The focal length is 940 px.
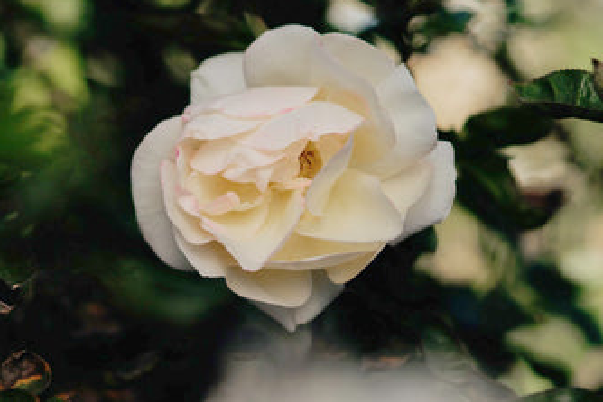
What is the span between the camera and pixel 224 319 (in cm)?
52

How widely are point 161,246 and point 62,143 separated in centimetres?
13

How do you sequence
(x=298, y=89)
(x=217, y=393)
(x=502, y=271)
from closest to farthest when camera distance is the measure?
(x=298, y=89), (x=217, y=393), (x=502, y=271)

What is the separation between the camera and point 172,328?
52cm

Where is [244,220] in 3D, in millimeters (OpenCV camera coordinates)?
(-24, 8, 402)

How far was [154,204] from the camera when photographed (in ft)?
1.35

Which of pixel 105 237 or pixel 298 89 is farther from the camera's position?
pixel 105 237

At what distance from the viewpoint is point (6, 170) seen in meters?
0.43

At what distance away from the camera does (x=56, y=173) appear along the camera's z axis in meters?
0.48

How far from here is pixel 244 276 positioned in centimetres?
40

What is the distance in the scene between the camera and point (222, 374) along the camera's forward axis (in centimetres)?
52

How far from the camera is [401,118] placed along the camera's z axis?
1.32 ft

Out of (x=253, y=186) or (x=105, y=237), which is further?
(x=105, y=237)

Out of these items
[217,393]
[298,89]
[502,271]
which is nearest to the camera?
[298,89]

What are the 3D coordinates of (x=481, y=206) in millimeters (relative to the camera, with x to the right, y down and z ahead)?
(111, 3, 606)

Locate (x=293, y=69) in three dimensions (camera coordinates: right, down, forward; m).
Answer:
(0.00, -0.06, 0.42)

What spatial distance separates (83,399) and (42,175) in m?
0.13

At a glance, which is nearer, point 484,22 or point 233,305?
point 233,305

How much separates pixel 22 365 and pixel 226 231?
0.35 feet

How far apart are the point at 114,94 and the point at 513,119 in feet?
0.82

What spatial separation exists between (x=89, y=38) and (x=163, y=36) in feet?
0.26

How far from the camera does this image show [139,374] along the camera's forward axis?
0.51 meters
